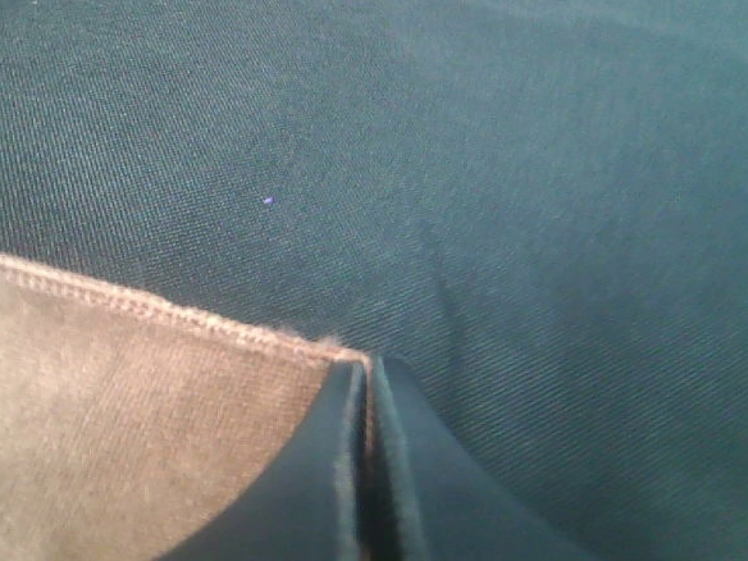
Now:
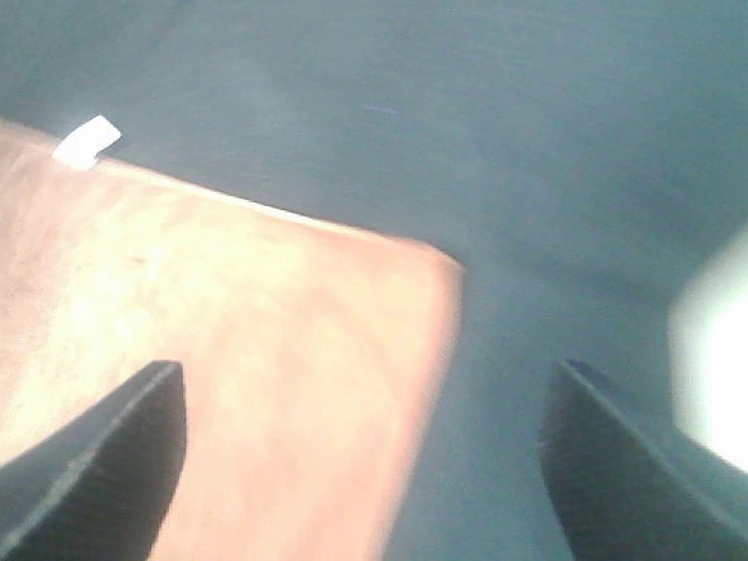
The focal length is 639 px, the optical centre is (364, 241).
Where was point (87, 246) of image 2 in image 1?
out of view
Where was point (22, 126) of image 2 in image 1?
out of view
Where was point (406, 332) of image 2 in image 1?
out of view
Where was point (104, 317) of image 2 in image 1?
out of view
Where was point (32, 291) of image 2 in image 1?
out of view
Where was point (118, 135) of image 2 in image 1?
out of view
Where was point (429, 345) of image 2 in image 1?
out of view
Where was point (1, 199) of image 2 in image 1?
out of view
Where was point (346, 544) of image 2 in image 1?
out of view
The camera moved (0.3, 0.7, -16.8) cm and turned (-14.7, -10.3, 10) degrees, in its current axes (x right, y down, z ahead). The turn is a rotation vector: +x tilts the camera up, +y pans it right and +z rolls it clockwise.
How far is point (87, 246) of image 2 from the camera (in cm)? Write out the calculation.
In image 1: out of view, so can't triangulate
Depth by eye ≈ 39.5 cm
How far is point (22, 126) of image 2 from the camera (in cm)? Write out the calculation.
In image 1: out of view, so can't triangulate
Depth by eye ≈ 42.8 cm
